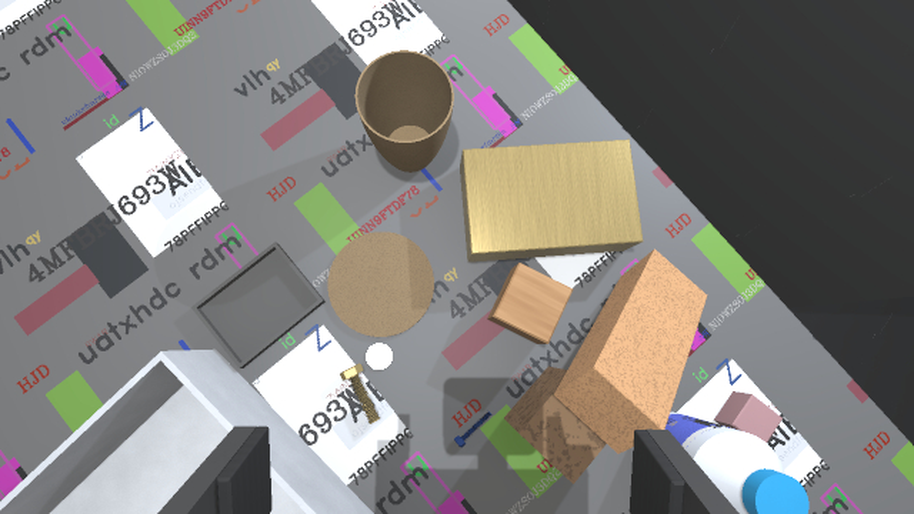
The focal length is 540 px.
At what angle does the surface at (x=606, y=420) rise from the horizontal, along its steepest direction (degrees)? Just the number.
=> 52
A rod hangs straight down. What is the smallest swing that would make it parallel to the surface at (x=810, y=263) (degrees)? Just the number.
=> 0
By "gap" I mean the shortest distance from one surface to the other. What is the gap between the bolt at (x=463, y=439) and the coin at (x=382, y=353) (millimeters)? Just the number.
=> 76
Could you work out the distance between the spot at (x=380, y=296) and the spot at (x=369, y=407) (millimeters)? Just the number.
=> 87
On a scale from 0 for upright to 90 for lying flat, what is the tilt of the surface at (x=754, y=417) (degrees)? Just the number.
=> 90
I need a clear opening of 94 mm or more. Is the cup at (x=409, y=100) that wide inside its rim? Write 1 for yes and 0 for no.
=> 0
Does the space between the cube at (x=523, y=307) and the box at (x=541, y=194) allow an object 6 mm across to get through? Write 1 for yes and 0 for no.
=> 1
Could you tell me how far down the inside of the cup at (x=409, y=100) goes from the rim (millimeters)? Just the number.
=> 98
